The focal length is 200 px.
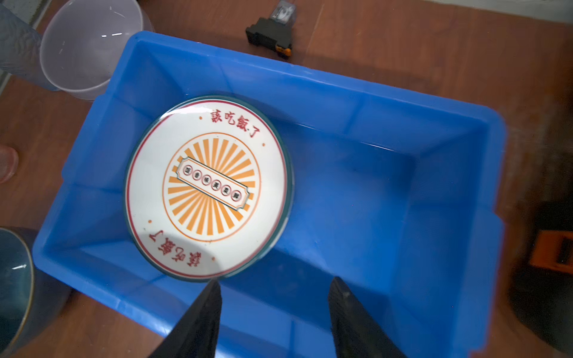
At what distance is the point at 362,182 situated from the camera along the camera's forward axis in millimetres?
250

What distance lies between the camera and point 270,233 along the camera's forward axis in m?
0.210

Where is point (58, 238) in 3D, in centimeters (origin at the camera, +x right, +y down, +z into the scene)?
(-21.2, 5.9, 19.7)

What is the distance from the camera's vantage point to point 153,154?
0.825ft

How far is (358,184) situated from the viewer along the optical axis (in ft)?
0.820

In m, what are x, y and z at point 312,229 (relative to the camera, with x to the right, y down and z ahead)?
(0.047, 0.063, 0.248)

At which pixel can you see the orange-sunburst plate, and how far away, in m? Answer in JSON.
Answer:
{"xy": [210, 186], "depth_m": 0.245}

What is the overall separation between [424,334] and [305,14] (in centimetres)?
39.3

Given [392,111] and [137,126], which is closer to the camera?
[392,111]

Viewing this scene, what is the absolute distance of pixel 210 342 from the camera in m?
0.080

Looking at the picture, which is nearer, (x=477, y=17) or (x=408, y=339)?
(x=408, y=339)

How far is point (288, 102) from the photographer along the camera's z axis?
23.0cm

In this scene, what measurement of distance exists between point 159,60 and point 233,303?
27.8 centimetres

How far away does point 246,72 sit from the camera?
20.5 centimetres

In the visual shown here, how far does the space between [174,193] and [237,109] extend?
0.124 metres

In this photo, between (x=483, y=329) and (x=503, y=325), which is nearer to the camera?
(x=483, y=329)

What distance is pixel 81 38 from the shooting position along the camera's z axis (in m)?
0.315

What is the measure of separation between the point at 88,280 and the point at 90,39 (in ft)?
1.155
